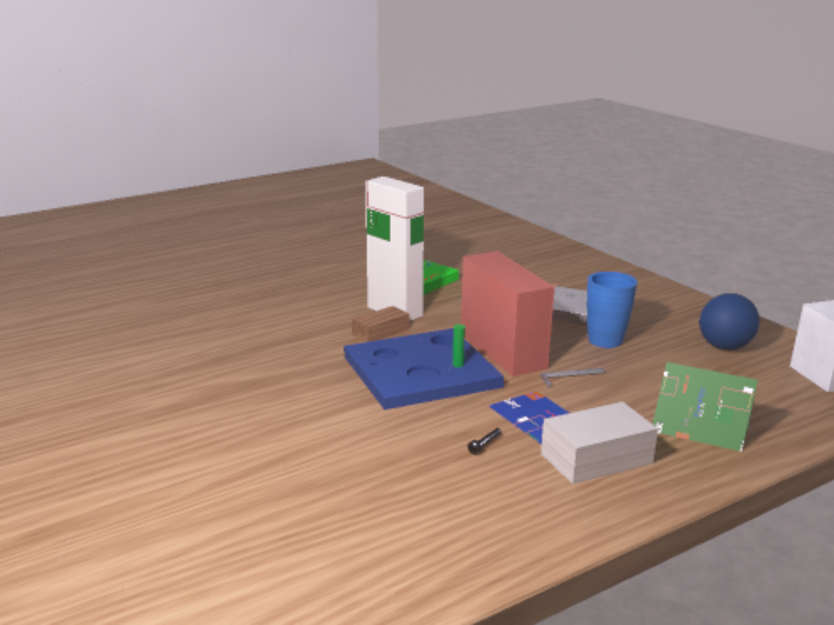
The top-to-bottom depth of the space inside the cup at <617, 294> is 0.060 m.
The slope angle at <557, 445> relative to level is 89°.
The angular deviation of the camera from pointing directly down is 67°.
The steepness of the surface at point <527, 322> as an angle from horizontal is 90°.
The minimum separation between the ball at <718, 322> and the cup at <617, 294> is 0.067 m.
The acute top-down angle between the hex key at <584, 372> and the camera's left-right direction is 11°.
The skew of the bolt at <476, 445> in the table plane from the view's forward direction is 39°.
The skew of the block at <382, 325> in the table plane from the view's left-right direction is 40°.
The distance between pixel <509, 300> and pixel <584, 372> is 0.101 m.
